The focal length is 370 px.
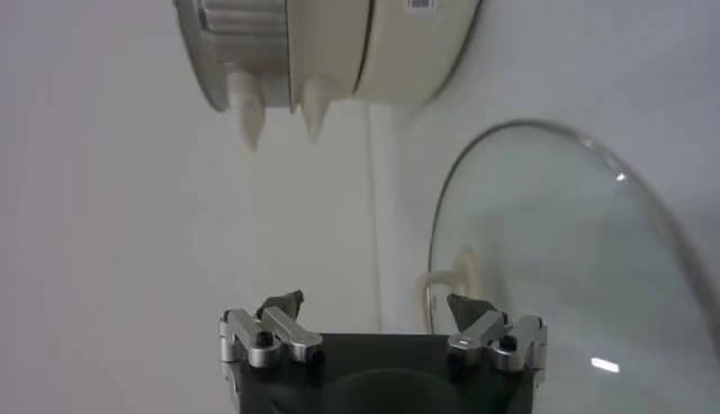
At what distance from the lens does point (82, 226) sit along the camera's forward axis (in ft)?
1.97

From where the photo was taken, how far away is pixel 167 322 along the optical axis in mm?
607

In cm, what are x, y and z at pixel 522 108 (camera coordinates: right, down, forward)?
(11.8, -7.5, 26.7)

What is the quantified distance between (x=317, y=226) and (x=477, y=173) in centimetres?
37.0

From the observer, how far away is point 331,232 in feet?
2.14

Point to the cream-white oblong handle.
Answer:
[447,281]

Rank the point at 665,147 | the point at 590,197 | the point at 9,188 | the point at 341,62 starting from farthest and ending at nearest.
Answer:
the point at 9,188 → the point at 341,62 → the point at 590,197 → the point at 665,147

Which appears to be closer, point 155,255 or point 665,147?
point 665,147

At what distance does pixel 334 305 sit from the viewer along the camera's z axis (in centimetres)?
64.6

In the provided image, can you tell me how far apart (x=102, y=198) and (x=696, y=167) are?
72.6cm

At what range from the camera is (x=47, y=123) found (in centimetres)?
60.5

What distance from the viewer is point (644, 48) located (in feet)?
0.59

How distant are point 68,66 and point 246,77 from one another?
551 millimetres

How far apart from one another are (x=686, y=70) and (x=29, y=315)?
2.689 feet

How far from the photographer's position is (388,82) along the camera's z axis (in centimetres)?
30.3

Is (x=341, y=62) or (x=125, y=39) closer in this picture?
(x=341, y=62)

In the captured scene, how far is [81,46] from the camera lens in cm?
61.9

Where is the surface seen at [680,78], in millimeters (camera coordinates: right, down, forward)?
(145, -61, 166)
